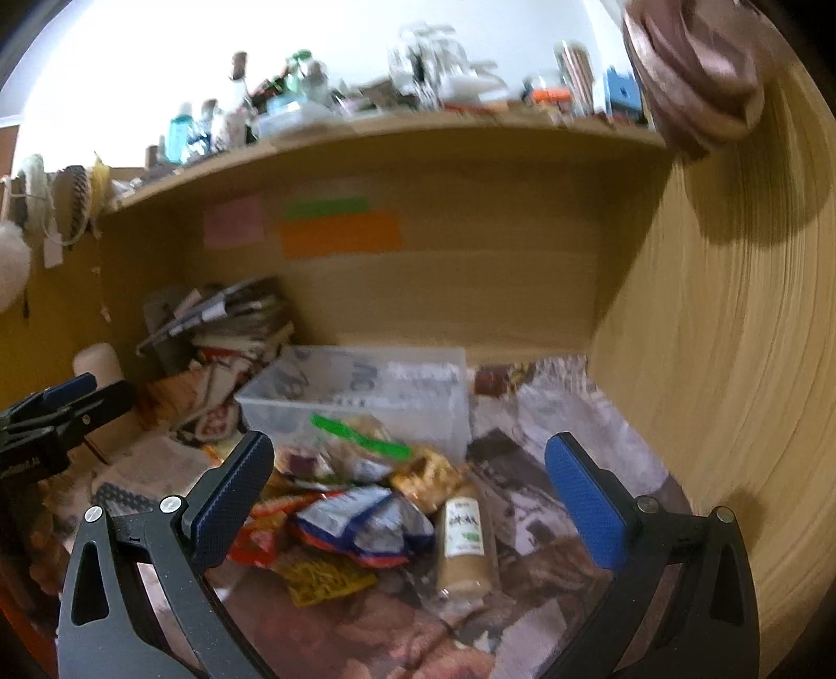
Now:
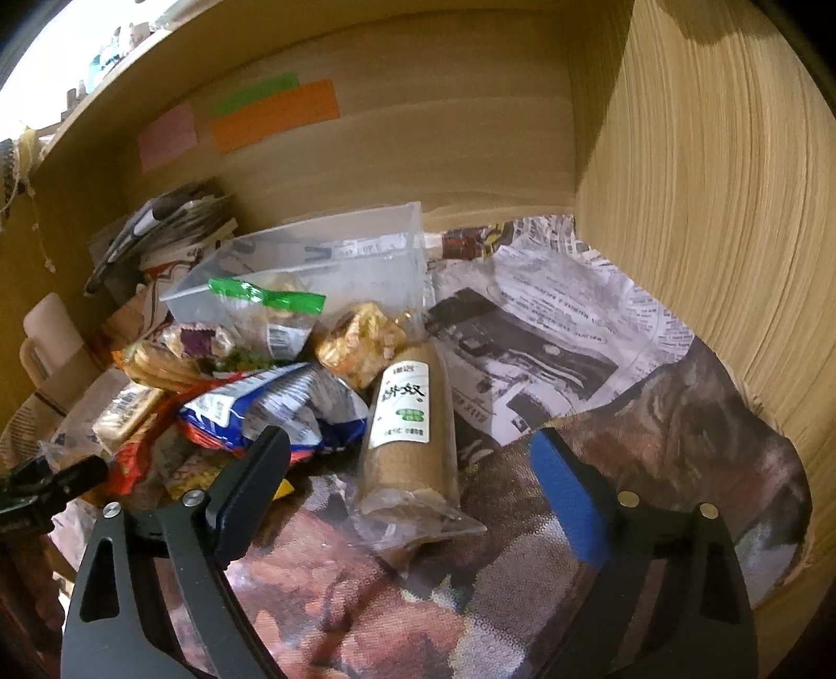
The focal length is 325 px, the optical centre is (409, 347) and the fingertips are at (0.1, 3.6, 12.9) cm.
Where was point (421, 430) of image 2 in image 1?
[479, 546]
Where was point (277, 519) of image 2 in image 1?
[362, 597]
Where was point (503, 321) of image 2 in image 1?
[524, 460]
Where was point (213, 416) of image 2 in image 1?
[325, 527]
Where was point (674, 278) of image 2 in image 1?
[660, 426]
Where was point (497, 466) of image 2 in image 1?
[518, 567]
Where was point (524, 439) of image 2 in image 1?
[535, 552]
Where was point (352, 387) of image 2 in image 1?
[422, 511]
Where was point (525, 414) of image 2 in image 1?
[538, 535]
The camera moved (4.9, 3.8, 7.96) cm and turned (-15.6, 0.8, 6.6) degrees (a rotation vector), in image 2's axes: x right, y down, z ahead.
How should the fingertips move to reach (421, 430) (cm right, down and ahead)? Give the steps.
Match in image 1: (479, 546)
Lens distortion: too large to triangulate
Depth by eye ≈ 12.7 cm
Right of the camera = (x - centre x) * depth / focal length = (421 - 409) * 12.7 / 325 = 0.5 cm
Down from the camera = (y - centre y) * depth / focal length = (430 - 347) * 12.7 / 325 = 3.2 cm
Offset = (right, down, depth) - fingertips = (0.5, 3.2, 12.7) - (0.1, 3.6, 12.9) = (0.4, -0.4, -0.2) cm
Between the fingers? yes
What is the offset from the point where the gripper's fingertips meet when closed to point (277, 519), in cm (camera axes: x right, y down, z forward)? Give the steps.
Match in image 1: (362, 597)
Lens distortion: too large to triangulate
Depth by eye ≈ 14.0 cm
Right of the camera ≈ -6.8 cm
Down from the camera ≈ 8.8 cm
Offset = (right, down, depth) - fingertips = (-6.8, 8.8, 14.0) - (0.1, 3.6, 12.9) = (-6.9, 5.2, 1.1) cm
Between the fingers? no
